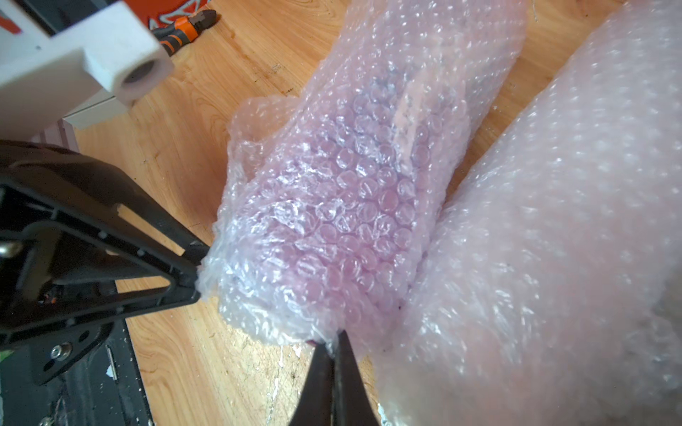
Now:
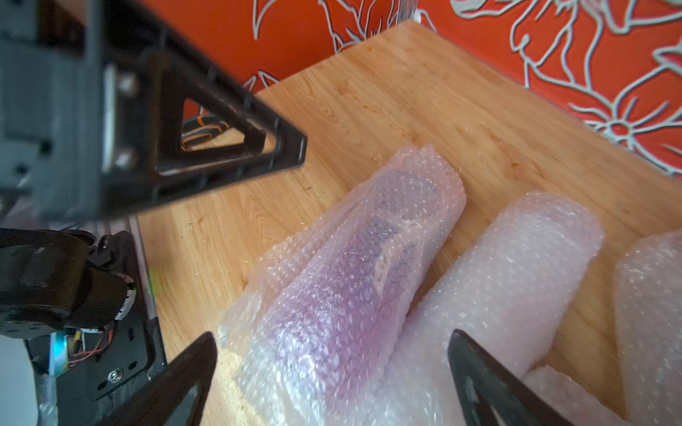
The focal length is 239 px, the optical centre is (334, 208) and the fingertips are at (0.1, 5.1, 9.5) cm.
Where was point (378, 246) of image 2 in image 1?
[402, 81]
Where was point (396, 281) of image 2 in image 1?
[437, 133]
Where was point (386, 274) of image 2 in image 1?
[417, 123]
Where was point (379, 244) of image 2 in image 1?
[403, 77]
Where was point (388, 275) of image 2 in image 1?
[423, 123]
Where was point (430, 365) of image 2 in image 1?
[501, 246]
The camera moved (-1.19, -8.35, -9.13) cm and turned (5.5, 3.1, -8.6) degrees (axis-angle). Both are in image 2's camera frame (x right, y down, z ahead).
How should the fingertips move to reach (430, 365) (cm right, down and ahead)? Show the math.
In image 1: (501, 246)
Lens distortion: small, but non-square pixels can throw off triangulation
Depth ≈ 20.5 cm
Right of the camera ≈ 8.3 cm
Down from the camera ≈ 12.6 cm
From the fingertips = (right, down, depth) − fingertips = (8.3, 12.6, 20.5) − (0.1, 5.1, 9.5) = (8.2, 7.5, 11.0) cm
Would closing now pinch that exact spot? no
